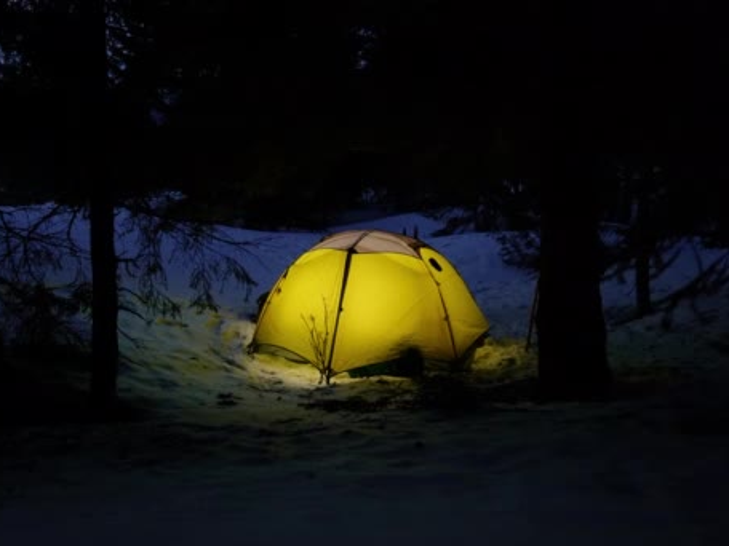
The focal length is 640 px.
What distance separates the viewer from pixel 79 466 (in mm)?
4764

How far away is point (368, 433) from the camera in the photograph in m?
5.92

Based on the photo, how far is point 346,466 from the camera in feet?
15.4

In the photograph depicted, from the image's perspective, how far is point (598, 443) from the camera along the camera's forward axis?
4.90 m

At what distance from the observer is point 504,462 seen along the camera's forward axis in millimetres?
4597

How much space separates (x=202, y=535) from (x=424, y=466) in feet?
5.95

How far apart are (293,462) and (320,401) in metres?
3.36

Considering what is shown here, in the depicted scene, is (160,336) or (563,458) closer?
(563,458)

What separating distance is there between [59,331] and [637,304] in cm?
1095

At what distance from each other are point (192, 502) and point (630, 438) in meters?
3.31

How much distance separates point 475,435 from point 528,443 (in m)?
0.57

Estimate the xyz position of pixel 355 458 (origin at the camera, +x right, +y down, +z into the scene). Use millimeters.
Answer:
(-70, 1441, 4912)

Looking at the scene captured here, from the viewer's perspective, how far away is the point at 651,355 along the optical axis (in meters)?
9.59

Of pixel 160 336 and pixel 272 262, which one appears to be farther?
pixel 272 262

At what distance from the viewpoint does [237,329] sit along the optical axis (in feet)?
42.0

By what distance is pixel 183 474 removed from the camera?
15.0 ft

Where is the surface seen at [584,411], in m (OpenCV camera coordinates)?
(2.14, 1.35, 6.30)

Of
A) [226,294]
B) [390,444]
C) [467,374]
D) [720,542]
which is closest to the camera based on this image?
[720,542]

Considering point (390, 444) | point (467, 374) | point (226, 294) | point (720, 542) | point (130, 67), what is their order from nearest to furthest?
point (720, 542)
point (390, 444)
point (130, 67)
point (467, 374)
point (226, 294)

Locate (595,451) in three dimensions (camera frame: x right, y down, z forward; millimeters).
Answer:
(1674, 1296, 4694)

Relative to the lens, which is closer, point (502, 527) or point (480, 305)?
point (502, 527)

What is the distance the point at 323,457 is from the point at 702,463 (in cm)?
264

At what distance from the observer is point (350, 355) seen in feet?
33.3
